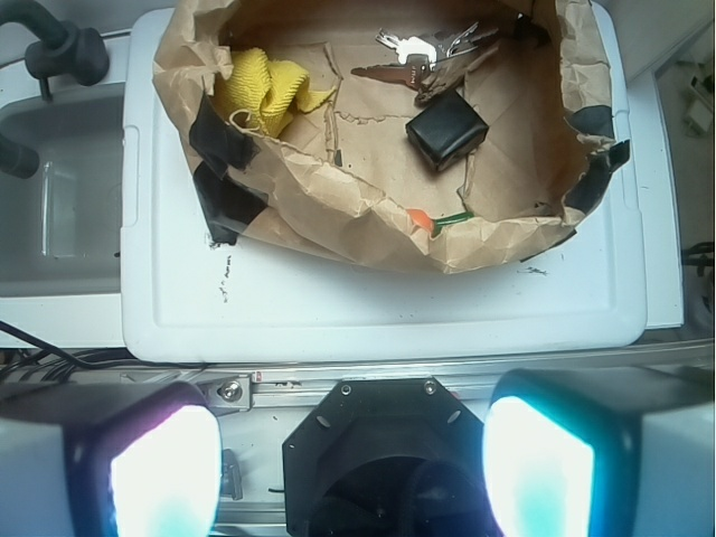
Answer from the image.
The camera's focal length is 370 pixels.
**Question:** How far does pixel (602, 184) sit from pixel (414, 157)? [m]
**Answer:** 0.140 metres

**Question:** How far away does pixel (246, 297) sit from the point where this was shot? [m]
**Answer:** 0.284 metres

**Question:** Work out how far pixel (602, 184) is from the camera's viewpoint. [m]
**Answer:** 0.177 metres

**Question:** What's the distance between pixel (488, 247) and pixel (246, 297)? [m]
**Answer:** 0.181 metres

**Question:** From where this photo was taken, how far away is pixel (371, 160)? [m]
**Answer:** 0.287 metres

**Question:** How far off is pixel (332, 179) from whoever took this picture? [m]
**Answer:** 0.172 metres

